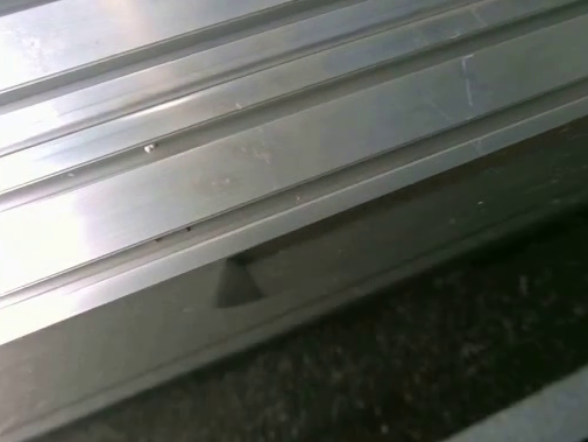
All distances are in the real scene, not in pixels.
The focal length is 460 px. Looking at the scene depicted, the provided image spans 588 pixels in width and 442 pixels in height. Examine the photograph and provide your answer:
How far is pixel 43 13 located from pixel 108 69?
0.036m

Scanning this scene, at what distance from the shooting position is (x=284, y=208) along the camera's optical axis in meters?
0.221

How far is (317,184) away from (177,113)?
7.2cm

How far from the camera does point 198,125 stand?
20.5 cm

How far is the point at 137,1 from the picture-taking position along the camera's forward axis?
202 mm

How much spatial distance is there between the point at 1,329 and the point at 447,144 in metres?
0.224

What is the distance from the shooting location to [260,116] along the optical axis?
0.687 feet

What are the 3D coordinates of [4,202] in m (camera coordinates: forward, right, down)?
(0.195, -0.122, -0.008)

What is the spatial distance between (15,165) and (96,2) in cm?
7.8

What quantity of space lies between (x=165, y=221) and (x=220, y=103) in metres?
0.058

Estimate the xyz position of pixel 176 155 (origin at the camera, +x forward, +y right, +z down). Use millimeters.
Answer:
(205, -52, -29)

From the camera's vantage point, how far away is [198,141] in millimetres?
205

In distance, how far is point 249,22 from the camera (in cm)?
20.9

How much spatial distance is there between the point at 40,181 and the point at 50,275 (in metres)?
0.042

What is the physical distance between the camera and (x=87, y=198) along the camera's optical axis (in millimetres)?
202

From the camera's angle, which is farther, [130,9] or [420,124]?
[420,124]

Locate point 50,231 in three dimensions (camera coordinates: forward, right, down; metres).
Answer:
(0.202, -0.106, 0.005)

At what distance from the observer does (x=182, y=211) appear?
21.0cm

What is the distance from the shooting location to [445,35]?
0.221 m

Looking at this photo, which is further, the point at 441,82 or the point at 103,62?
the point at 441,82
